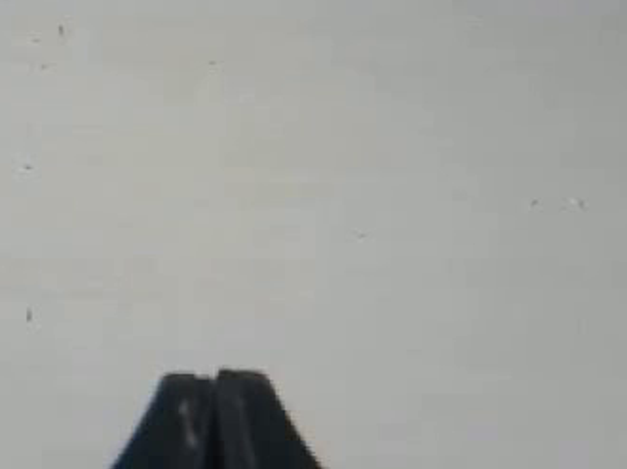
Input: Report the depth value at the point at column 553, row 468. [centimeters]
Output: 31.7cm
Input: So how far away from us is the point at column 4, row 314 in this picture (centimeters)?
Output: 33.7cm
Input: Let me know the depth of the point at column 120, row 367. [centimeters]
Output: 32.5cm
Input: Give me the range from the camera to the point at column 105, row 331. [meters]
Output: 0.336m
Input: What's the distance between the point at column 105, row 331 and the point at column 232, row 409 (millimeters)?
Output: 242mm
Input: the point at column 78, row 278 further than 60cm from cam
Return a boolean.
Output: false
